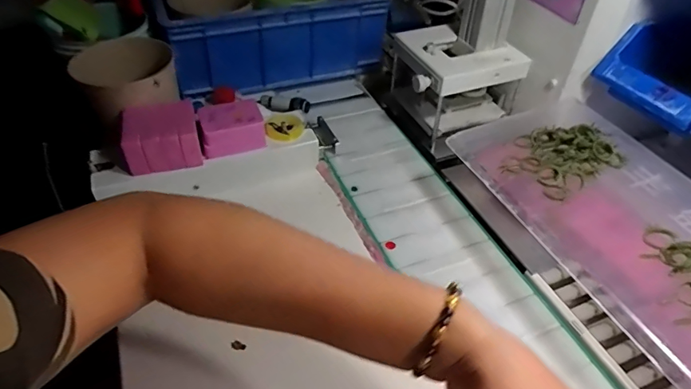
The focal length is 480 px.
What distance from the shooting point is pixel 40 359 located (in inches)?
8.61

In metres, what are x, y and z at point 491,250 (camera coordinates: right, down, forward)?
(0.154, 0.059, 0.502)

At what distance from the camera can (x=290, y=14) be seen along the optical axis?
64.2 centimetres

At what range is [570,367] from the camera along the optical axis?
0.409 metres

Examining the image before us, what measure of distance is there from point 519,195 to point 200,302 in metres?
0.293

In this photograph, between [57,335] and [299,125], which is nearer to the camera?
[57,335]

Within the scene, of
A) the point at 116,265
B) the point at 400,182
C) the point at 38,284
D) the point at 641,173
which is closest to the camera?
the point at 38,284

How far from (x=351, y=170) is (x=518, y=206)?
221 millimetres

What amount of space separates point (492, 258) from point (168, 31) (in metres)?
0.467

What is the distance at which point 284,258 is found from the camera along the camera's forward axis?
0.268 meters

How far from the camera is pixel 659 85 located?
483mm

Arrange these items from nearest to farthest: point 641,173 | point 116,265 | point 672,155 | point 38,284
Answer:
point 38,284
point 116,265
point 641,173
point 672,155

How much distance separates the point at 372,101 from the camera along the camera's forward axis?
27.62 inches

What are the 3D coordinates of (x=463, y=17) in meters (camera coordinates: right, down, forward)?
(0.150, -0.224, 0.601)

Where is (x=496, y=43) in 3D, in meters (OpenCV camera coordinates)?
(0.193, -0.193, 0.607)

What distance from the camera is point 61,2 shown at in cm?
59.8

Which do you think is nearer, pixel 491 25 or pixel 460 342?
pixel 460 342

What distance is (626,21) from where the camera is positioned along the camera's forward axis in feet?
1.657

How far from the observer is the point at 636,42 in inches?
20.17

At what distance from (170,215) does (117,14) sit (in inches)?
18.05

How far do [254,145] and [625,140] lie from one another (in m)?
0.393

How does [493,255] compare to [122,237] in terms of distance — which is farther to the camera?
[493,255]

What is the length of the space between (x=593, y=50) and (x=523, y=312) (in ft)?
0.999
